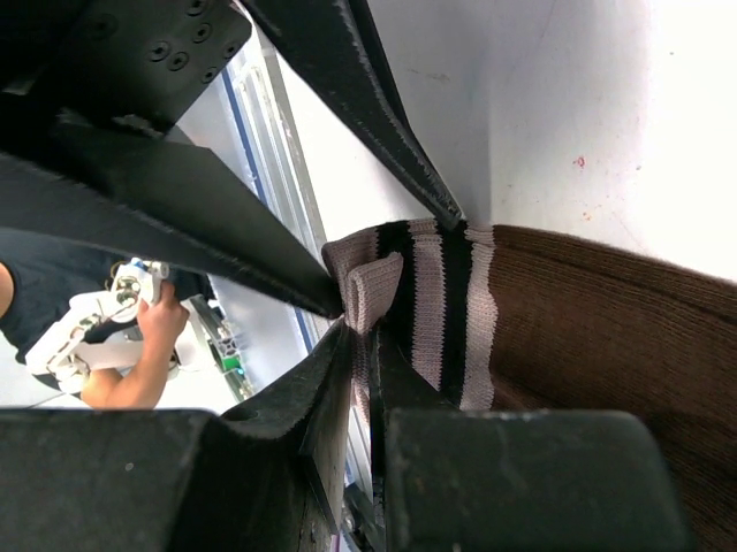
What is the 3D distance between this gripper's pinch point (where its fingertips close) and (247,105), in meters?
0.187

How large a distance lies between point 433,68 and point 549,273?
6.5 cm

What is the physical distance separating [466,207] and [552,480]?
108mm

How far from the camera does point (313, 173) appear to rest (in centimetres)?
22.6

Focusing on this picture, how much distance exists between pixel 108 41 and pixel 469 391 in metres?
0.131

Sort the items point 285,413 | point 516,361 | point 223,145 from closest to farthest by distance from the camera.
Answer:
1. point 285,413
2. point 516,361
3. point 223,145

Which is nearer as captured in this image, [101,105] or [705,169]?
[705,169]

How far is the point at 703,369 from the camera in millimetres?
86

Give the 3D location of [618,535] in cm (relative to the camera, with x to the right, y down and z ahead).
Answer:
(1.6, 1.7, 2.9)

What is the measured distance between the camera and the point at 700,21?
70 mm

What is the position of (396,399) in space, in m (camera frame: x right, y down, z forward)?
(0.003, 0.023, 0.083)

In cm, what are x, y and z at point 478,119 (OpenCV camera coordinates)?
(2.6, -4.0, 11.8)

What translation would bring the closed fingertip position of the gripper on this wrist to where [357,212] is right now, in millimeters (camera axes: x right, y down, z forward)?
(-4, -45, 48)

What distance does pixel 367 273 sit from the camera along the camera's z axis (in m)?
0.124

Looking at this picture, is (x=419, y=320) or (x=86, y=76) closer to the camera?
(x=86, y=76)

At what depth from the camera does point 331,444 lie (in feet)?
0.291

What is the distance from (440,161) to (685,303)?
2.98 inches

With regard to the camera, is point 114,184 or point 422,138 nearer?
point 114,184

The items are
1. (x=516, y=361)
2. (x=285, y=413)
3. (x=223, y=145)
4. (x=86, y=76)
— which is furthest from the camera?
(x=223, y=145)

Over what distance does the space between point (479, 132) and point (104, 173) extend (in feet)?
0.289

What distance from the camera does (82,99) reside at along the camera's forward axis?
106mm

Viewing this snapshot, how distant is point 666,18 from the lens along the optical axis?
0.074 meters

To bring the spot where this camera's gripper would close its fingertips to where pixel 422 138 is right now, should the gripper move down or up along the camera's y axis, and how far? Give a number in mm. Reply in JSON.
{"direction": "up", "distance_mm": 60}

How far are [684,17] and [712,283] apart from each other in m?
0.045

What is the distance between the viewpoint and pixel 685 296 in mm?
86

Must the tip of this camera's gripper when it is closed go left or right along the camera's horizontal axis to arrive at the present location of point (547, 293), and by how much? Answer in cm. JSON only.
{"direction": "right", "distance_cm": 4.7}

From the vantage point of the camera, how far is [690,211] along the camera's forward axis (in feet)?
0.264
